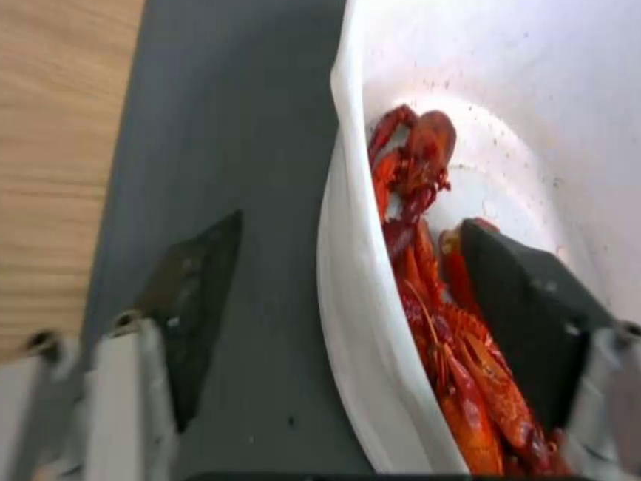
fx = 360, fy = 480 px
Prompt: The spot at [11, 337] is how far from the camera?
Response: 0.144 m.

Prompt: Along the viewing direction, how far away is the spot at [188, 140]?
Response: 0.187 m.

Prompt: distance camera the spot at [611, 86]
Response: 0.195 m.

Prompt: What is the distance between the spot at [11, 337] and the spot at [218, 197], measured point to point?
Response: 0.095 m.

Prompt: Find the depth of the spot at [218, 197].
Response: 0.183 m.

